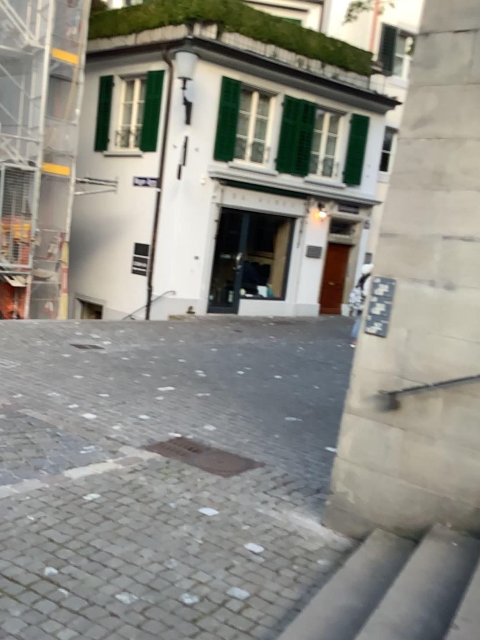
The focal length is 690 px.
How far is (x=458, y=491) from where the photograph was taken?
3.91 m

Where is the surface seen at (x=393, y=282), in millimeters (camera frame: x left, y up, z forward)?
(-925, 225, 4189)

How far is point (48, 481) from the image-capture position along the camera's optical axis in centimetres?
472

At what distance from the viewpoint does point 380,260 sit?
4.23 metres

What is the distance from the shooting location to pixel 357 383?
429cm

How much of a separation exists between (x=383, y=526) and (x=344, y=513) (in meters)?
0.26

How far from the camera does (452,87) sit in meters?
3.96

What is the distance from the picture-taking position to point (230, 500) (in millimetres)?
4723

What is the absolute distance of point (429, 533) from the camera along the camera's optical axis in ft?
13.0

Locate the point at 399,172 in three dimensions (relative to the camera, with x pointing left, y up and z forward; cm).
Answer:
(-97, 90, 418)

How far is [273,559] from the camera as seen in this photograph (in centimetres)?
387

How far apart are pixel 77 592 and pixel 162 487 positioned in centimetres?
160

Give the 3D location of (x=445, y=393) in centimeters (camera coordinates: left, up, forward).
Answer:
(-117, -42, 399)

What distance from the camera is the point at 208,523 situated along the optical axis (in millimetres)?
4285

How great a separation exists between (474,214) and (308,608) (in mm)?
2259
